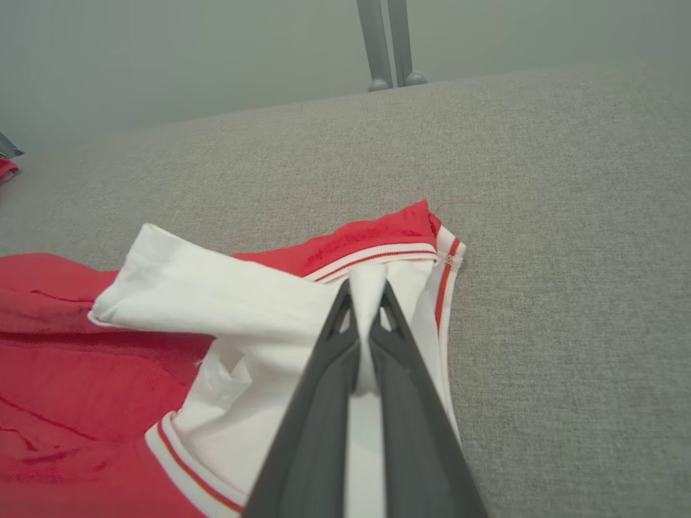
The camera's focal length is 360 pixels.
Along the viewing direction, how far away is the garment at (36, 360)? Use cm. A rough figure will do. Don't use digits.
twenty-two centimetres

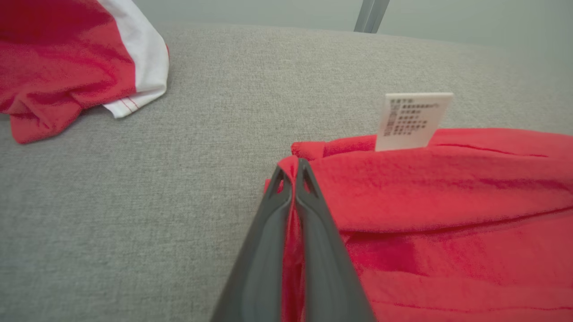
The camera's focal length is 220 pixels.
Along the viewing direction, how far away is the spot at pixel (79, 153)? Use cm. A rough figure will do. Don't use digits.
fourteen centimetres

